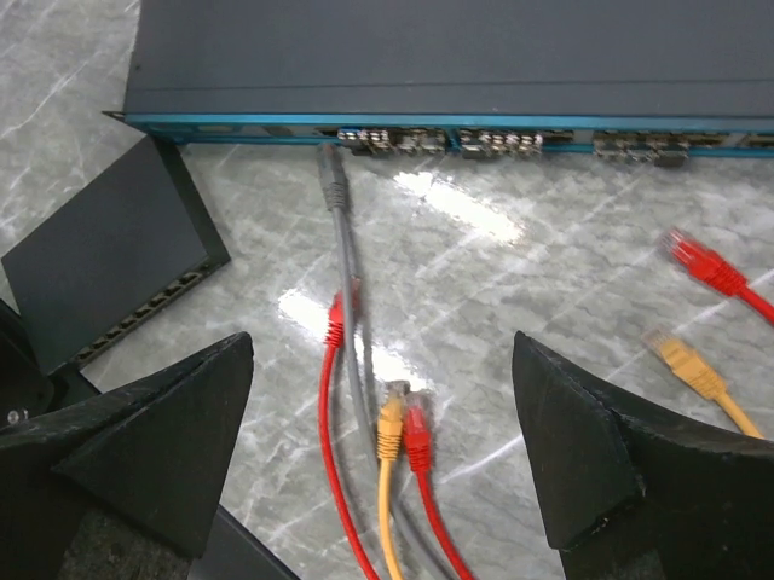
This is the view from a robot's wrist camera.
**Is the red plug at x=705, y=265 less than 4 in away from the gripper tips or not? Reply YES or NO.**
NO

